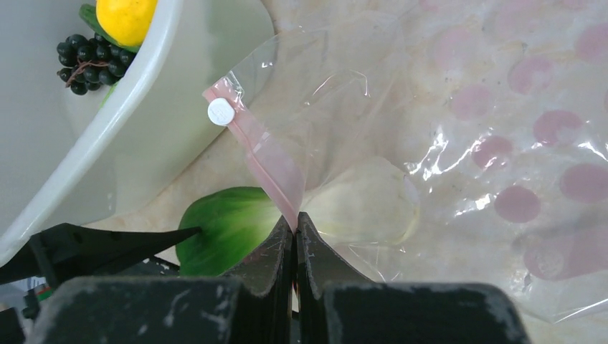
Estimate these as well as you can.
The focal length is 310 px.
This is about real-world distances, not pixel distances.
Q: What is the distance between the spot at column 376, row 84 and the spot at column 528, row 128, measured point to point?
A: My estimate is 114 mm.
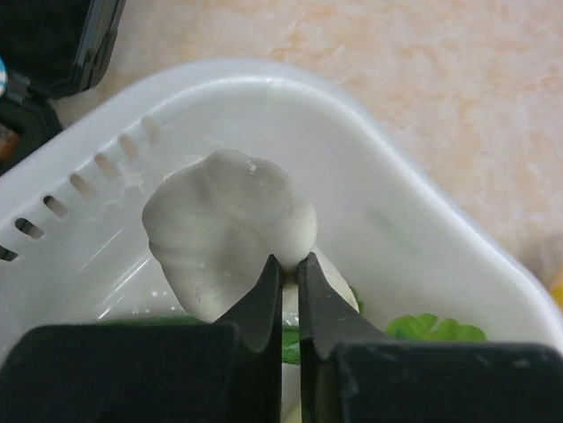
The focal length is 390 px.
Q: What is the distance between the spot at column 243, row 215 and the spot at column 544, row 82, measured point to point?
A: My estimate is 501 mm.
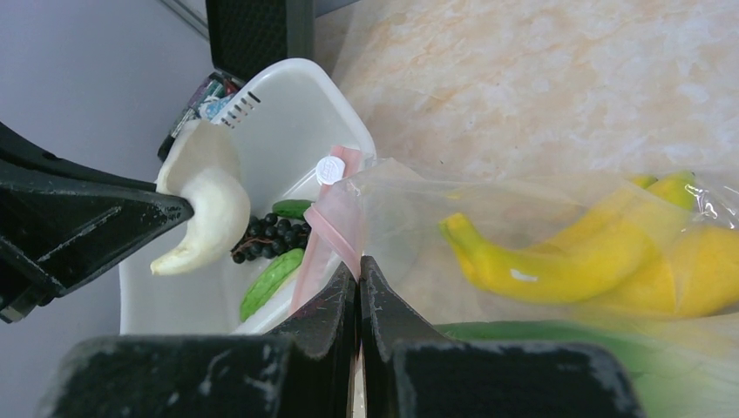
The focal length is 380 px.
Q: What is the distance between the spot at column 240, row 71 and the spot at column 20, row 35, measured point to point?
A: My estimate is 345 mm.
